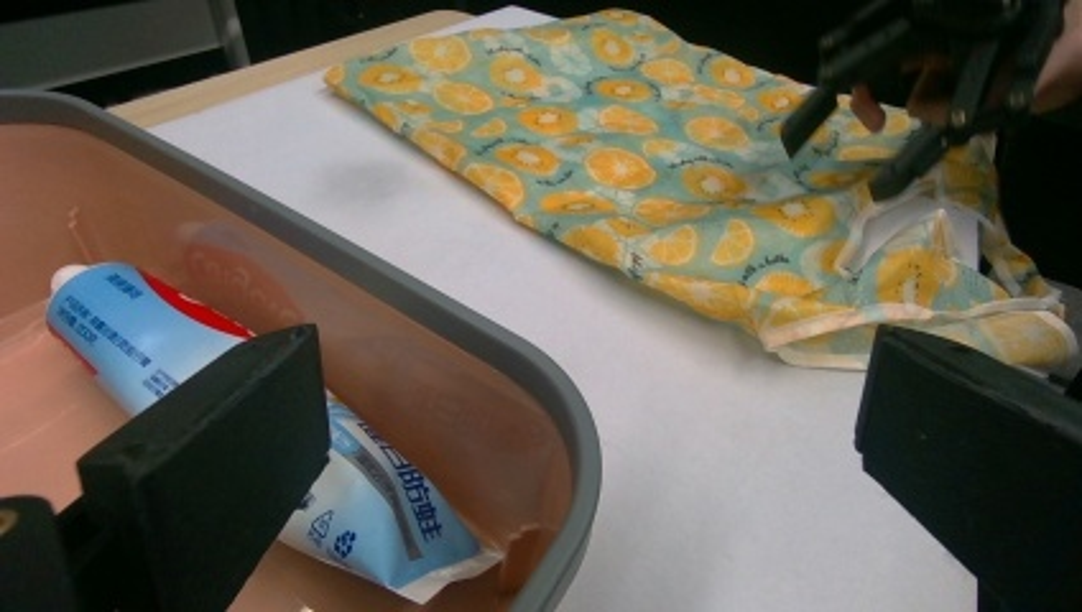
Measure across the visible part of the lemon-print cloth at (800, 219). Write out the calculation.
Physical size ≈ 47.2 cm
Edges: (368, 56), (1059, 318)
Size in the image = √((1059 − 368)² + (318 − 56)²) = 739 px
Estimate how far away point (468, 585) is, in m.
0.176
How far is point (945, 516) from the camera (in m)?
0.073
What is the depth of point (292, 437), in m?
0.076
